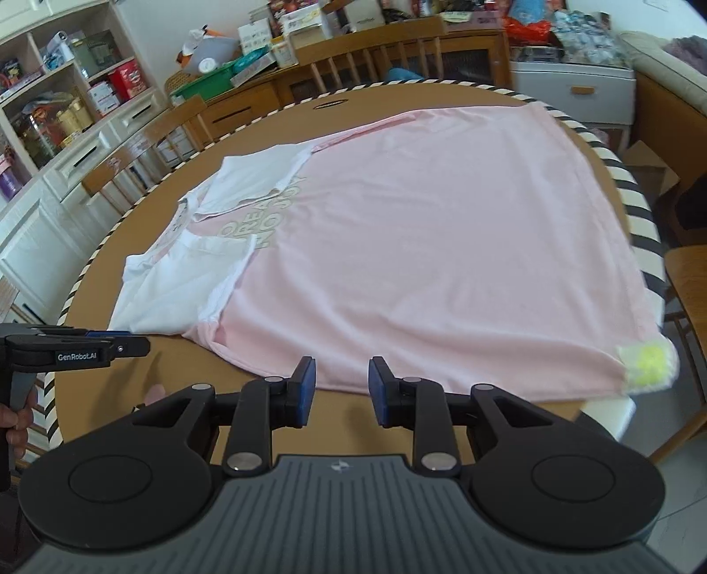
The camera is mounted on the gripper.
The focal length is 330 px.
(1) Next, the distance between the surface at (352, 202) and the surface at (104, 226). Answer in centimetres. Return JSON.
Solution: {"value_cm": 131.1}
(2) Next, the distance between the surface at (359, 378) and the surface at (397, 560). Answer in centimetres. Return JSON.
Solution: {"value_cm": 18.1}
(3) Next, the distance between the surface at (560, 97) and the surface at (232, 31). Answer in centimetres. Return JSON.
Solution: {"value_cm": 142.4}
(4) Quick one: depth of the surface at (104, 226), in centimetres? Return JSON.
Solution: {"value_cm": 113.6}
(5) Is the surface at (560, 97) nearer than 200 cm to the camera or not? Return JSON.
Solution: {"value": true}
